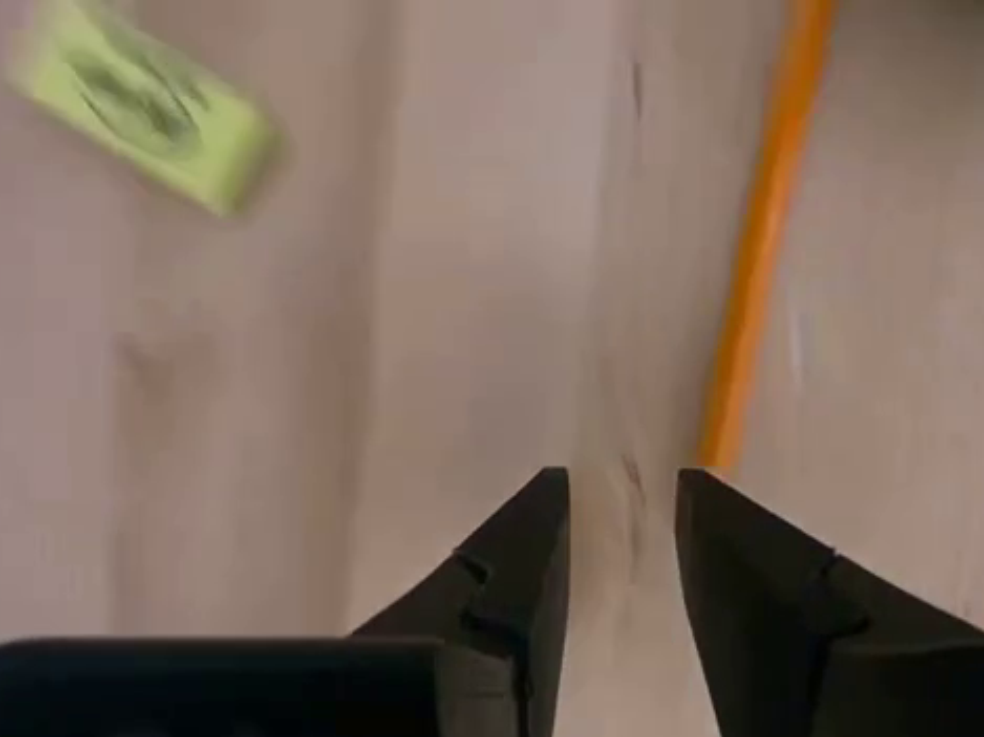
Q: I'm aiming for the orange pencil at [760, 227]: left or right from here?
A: right
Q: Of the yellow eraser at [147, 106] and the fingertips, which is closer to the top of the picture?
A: the yellow eraser at [147, 106]
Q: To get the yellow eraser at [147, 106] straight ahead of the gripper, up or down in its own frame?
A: up
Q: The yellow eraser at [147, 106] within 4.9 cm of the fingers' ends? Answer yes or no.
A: no
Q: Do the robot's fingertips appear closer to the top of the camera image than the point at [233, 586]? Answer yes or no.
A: yes
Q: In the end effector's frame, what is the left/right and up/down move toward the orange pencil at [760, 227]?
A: right by 3 cm, up by 4 cm
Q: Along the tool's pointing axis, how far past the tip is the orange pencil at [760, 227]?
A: 3 cm
